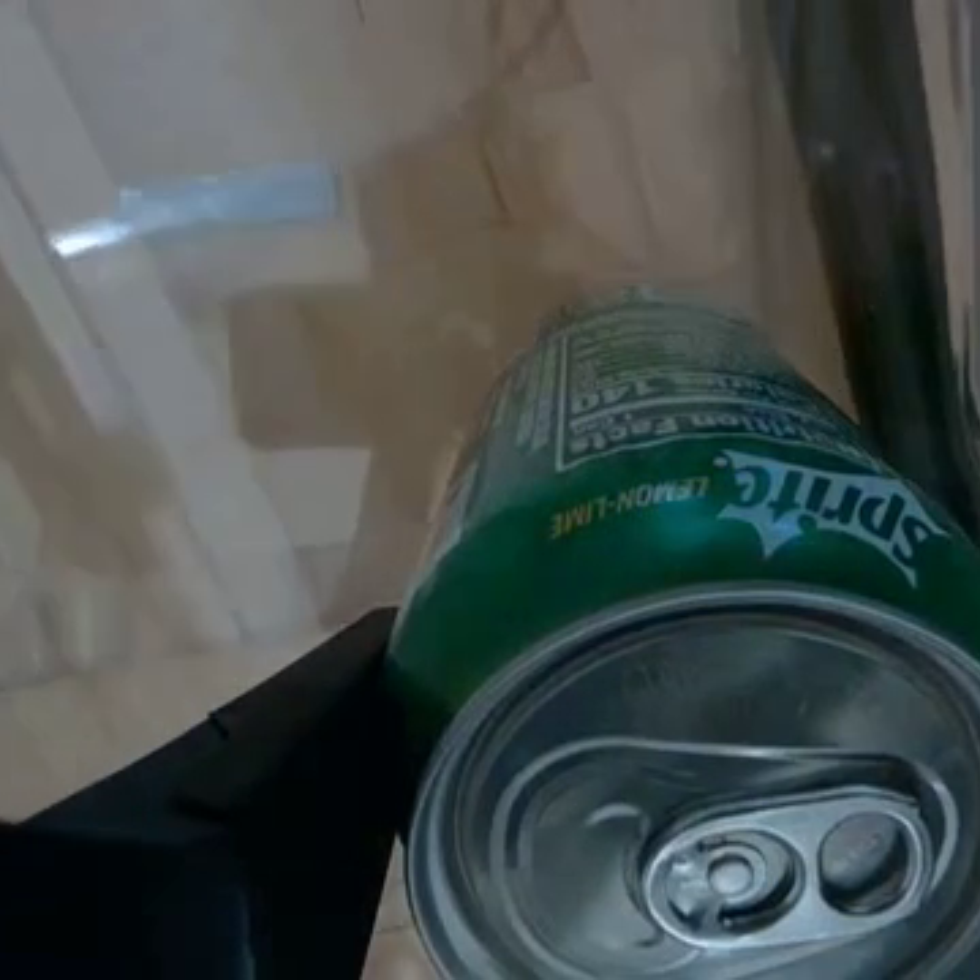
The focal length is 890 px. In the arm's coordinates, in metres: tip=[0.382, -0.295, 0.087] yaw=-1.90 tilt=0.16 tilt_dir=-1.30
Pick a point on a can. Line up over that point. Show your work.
Can: at (706, 638)
Spot straight below the gripper: (671, 646)
Error right in the picture ≈ -0.006 m (measured parallel to the ground, though from here the point appears right of the landing spot)
Error up in the picture ≈ 0.018 m
Picture right, in the arm's axes = (cos(yaw), sin(yaw)) = (cos(-1.90), sin(-1.90)) = (-0.323, -0.946)
Picture up, in the arm's axes = (-sin(yaw), cos(yaw)) = (0.946, -0.323)
Move = error right × picture right + error up × picture up = -0.006 × (-0.323, -0.946) + 0.018 × (0.946, -0.323) = (0.019, 0.000) m
New position = tip + move = (0.382, -0.295) + (0.019, 0.000) = (0.401, -0.295) m
Length of the move = √(0.019² + 0.000²) = 0.019 m
Lined up before the move (within 0.02 m)? 0.019 < 0.02, so yes
